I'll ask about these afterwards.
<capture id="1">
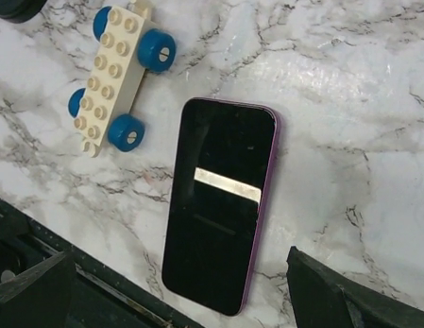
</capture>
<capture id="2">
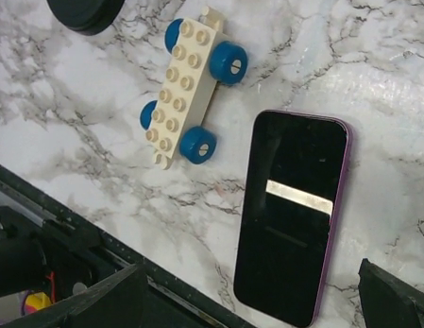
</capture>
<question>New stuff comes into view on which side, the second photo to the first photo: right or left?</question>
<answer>Right.</answer>
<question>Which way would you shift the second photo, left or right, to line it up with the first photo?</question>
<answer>Left.</answer>
